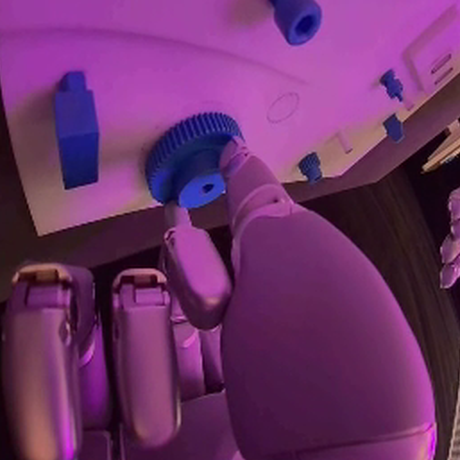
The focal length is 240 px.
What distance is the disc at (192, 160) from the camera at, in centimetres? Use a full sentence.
The disc at (192, 160) appears at a camera distance of 11.8 cm.
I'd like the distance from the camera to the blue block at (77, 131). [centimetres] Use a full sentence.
Along the camera's viewing axis, the blue block at (77, 131) is 5.5 cm out.
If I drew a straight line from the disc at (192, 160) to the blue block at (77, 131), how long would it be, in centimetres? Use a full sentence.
A string stretched from the disc at (192, 160) to the blue block at (77, 131) would measure 6.7 cm.
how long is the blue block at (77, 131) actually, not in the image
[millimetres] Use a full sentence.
The actual length of the blue block at (77, 131) is close to 31 mm.
